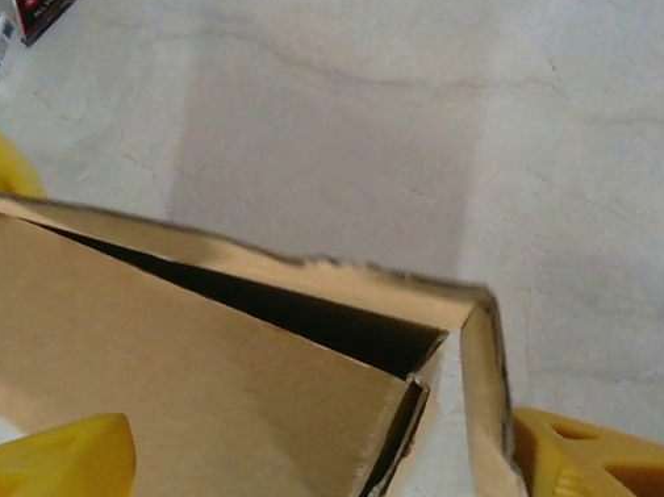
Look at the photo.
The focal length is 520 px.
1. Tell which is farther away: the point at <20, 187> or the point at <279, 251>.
The point at <279, 251> is more distant.
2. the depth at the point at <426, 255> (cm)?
That's 28.2 cm.
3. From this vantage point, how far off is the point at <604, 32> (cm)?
Maybe 31.7 cm.
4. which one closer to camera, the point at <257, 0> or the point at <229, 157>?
The point at <229, 157> sits closer.
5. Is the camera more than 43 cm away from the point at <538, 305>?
no
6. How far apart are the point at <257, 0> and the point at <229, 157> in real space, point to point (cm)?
approx 13.6 cm
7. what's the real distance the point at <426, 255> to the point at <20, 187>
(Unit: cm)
19.8 cm or so.
